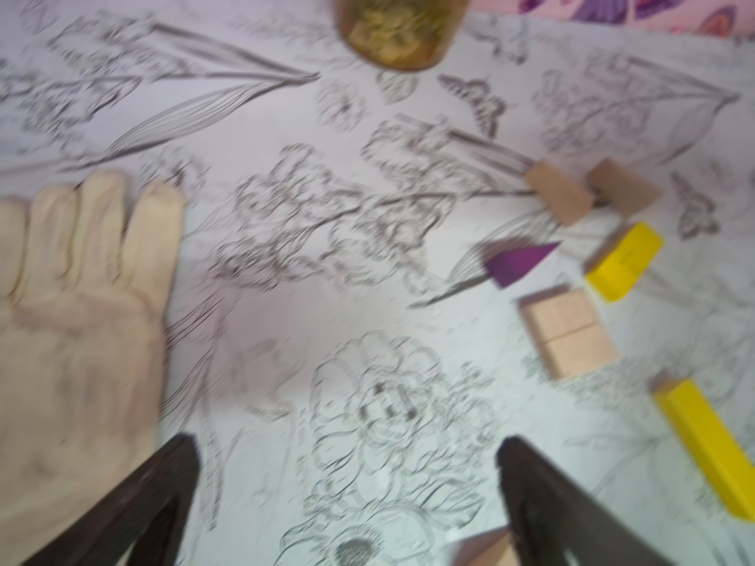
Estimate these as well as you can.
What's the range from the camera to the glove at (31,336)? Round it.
8 inches

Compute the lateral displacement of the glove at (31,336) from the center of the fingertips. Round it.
left by 8 inches

